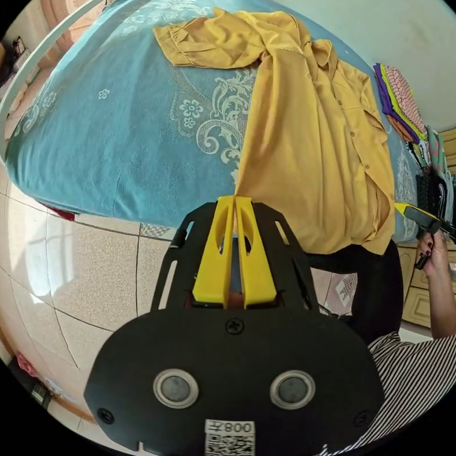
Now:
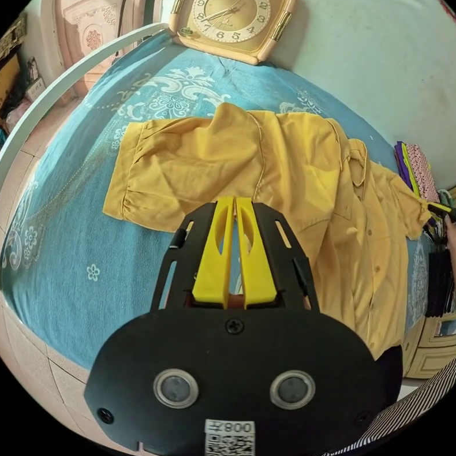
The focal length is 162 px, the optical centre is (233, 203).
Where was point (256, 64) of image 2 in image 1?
out of view
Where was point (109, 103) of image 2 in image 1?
[116, 18]
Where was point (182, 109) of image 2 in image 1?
[172, 15]
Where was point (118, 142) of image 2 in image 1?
[127, 33]
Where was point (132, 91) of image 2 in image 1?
[133, 11]
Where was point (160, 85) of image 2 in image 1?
[154, 5]
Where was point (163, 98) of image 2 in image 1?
[157, 11]
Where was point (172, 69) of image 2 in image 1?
out of view
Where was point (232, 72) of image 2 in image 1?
out of view
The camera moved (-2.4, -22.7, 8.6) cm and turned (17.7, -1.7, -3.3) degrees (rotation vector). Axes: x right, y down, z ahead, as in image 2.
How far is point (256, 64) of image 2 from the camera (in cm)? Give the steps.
In image 1: out of view, so can't triangulate
Depth by eye ≈ 42.6 cm
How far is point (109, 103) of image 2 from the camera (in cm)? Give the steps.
In image 1: (116, 18)
Lens distortion: too large to triangulate
Depth by eye ≈ 24.0 cm
